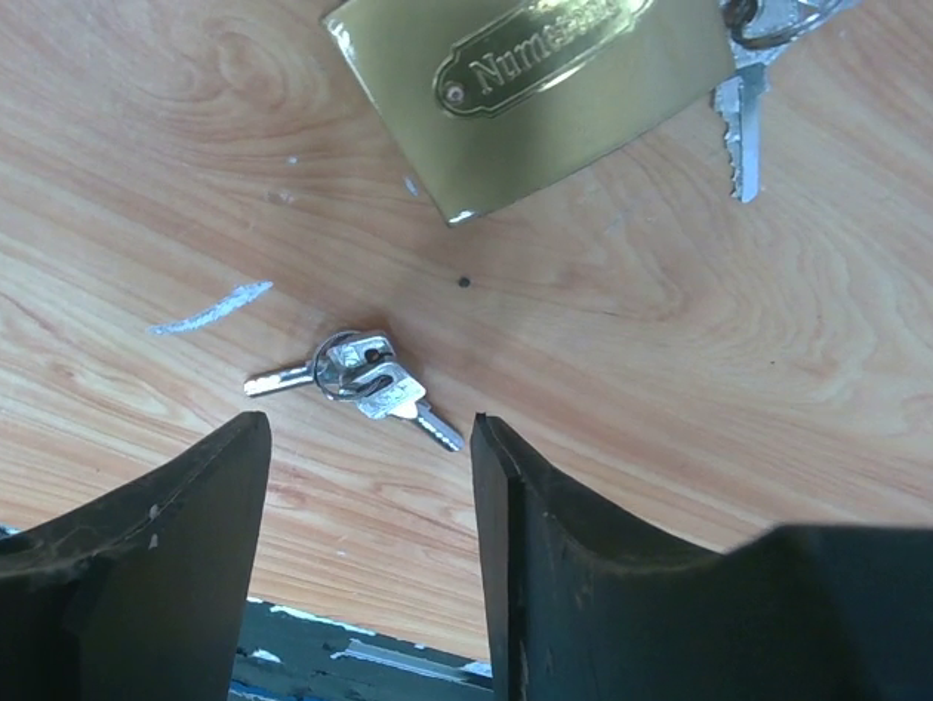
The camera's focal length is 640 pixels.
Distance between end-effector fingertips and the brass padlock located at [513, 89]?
About 8.0 cm straight-line.

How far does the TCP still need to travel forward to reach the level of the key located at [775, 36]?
3.3 cm.

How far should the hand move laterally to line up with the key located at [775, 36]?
Probably 7.5 cm right.

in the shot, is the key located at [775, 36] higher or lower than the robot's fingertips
In the shot, the key located at [775, 36] appears higher than the robot's fingertips.

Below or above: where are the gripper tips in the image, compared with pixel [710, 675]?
The gripper tips appear above pixel [710, 675] in the image.

